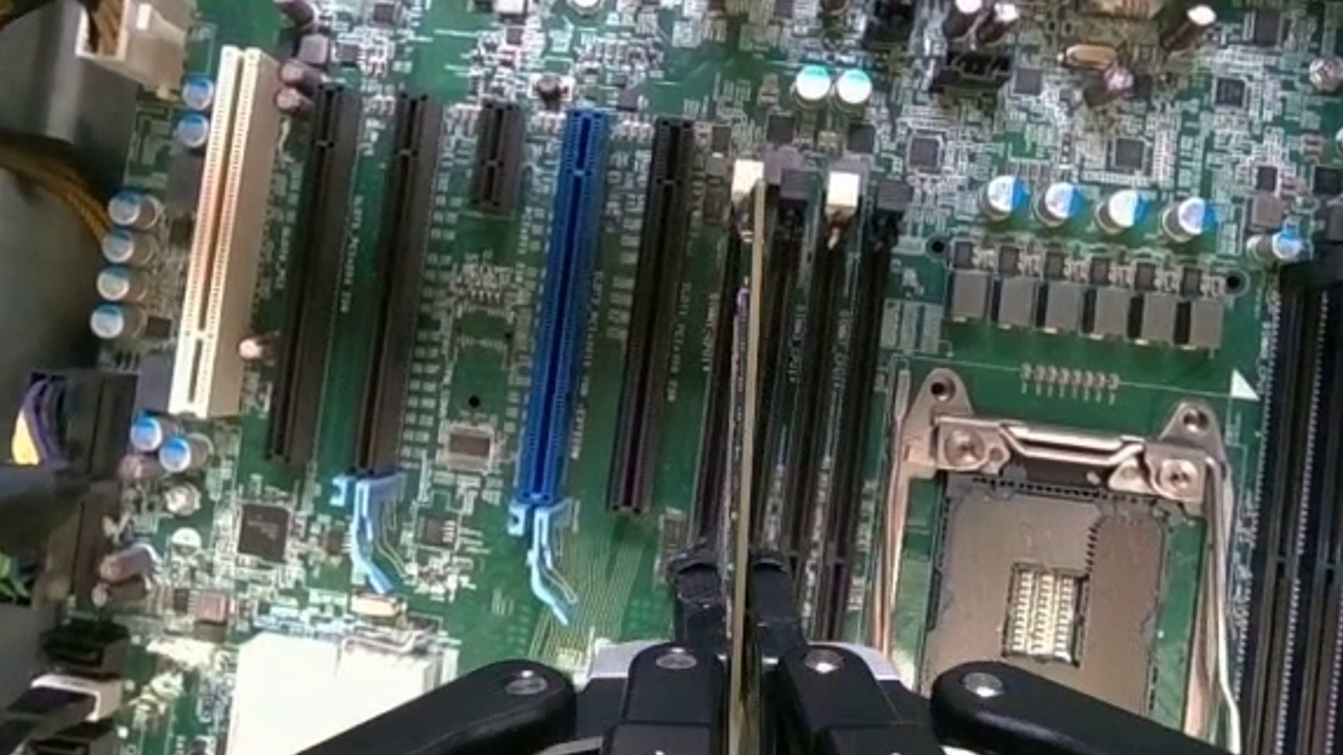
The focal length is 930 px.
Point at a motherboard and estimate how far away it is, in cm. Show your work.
Pixel: (439, 348)
Opposite edges: (107, 357), (1276, 336)
Apparent span = √((1276 − 107)² + (357 − 336)²) = 1169 px
Physical span ≈ 27.5 cm
Distance from the camera = focal length × physical span / apparent span = 930 × 27.5 / 1169 = 21.9 cm
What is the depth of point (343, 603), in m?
0.219
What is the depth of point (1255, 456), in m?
0.204
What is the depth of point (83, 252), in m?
0.222
